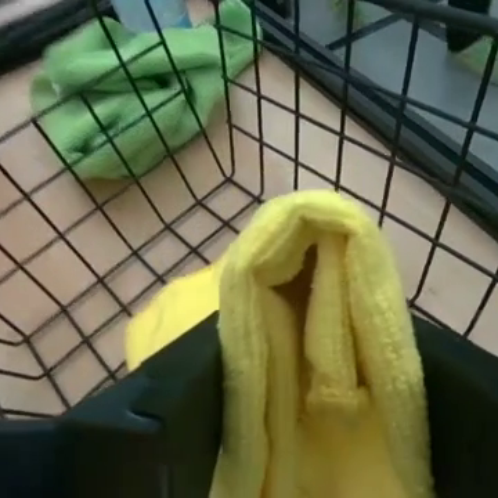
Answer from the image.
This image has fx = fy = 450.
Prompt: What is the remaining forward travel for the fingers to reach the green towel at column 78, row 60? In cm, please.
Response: 23.0 cm

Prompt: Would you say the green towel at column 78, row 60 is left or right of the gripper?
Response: Left

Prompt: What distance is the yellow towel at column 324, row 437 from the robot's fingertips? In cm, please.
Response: 2.6 cm

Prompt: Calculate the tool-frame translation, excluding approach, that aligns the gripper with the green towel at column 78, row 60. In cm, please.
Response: 14.5 cm to the left, then 7.0 cm up

